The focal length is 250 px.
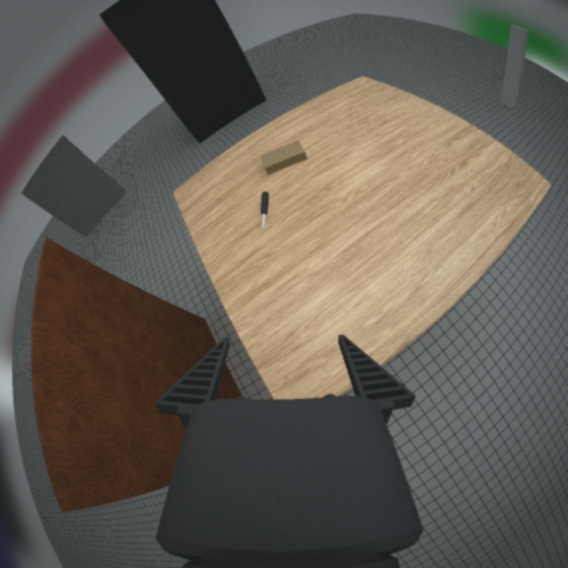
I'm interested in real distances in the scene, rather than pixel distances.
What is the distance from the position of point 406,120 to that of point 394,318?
1.571 ft

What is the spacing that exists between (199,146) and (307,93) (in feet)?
3.48

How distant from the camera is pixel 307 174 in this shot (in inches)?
18.98

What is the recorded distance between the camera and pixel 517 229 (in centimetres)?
29.8

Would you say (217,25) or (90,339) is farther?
(217,25)

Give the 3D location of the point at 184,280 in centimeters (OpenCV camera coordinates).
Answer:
(-56.7, -2.0, 135.5)

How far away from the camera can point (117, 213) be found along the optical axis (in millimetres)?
2011

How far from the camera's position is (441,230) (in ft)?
1.15

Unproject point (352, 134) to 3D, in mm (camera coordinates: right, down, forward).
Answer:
(156, -342, 492)

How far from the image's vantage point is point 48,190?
1.51 meters

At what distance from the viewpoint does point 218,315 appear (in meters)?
1.19

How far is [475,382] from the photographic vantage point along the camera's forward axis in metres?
0.72

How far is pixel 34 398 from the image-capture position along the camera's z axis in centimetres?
25.5

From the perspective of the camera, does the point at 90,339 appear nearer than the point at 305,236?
No

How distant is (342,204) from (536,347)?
1.05m

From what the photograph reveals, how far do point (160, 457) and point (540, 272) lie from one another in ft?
5.12

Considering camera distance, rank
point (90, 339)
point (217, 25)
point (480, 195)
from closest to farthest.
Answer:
point (480, 195)
point (90, 339)
point (217, 25)
